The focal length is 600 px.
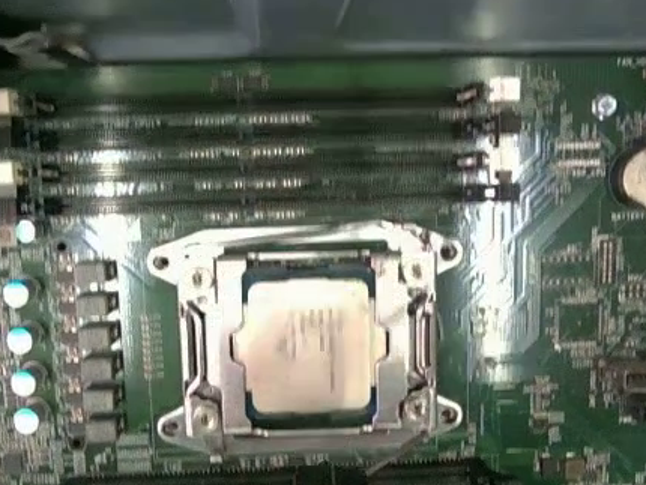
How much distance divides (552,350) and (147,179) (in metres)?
0.149

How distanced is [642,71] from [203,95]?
0.145 meters

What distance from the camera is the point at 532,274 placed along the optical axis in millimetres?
205

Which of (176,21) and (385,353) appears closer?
(176,21)

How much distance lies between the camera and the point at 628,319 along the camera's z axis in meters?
0.209

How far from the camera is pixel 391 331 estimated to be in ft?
0.637

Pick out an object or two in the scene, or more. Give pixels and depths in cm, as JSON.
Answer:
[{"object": "green motherboard", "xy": [567, 331], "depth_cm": 20.7}, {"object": "cpu", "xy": [304, 344], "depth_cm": 19.1}]

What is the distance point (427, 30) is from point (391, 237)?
0.210 feet

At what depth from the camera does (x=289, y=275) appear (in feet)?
0.625

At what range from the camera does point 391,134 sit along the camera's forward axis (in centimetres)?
19.5

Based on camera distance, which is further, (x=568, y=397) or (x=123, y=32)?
(x=568, y=397)

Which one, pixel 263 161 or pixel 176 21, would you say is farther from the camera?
pixel 263 161

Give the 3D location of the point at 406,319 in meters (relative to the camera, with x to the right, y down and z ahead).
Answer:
(0.027, 0.025, 0.195)

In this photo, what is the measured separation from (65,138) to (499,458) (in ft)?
0.597

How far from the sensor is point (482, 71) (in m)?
0.197

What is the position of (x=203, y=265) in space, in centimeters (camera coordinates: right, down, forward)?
(-3.9, 0.7, 19.0)

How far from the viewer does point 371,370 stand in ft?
0.641

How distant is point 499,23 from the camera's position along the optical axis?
0.170 metres
